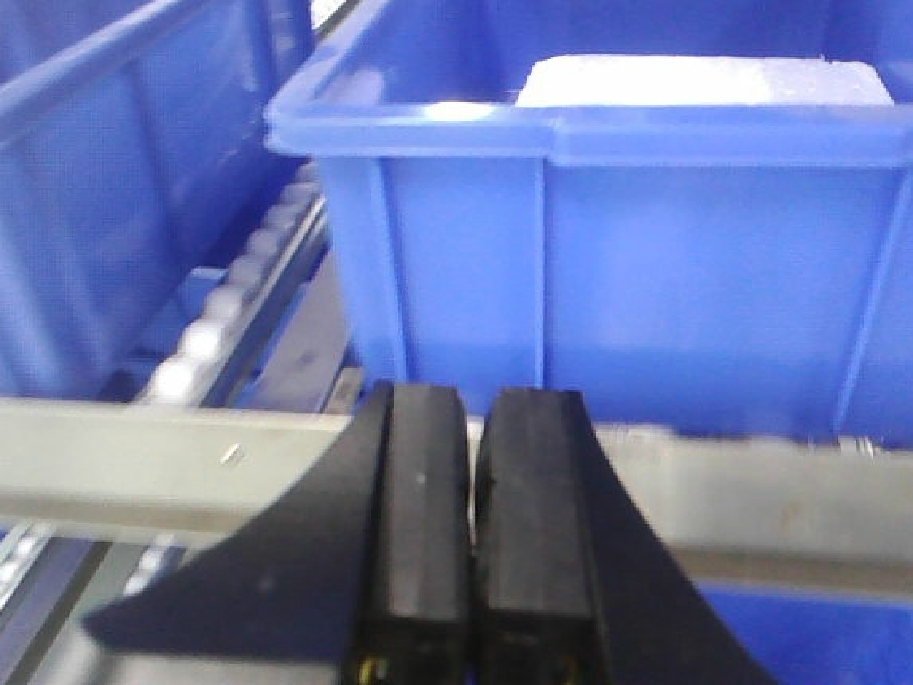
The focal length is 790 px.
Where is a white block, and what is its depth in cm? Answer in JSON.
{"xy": [703, 80], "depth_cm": 57.7}
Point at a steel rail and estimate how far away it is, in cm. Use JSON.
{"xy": [153, 454], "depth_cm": 42.2}
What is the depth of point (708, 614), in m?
0.074
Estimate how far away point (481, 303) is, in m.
0.371
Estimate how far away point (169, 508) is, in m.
0.420
